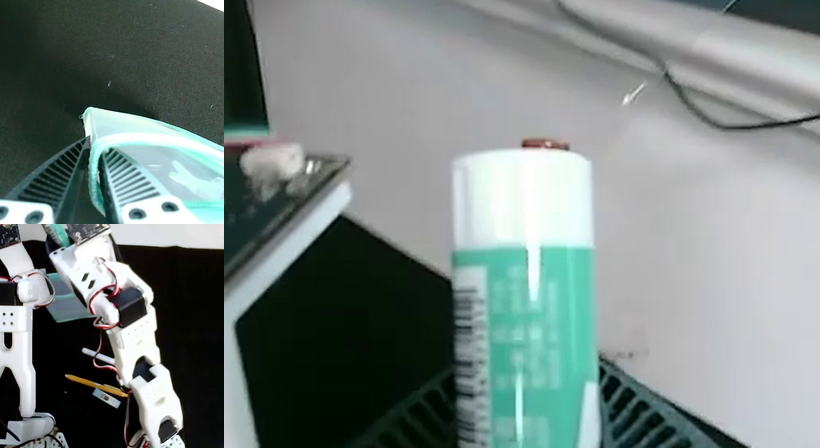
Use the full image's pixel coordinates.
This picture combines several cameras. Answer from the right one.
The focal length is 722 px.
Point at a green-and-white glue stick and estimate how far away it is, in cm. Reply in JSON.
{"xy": [521, 278], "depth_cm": 10.4}
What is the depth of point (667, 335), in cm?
49.6
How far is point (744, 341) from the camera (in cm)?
45.9
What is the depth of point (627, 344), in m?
0.523
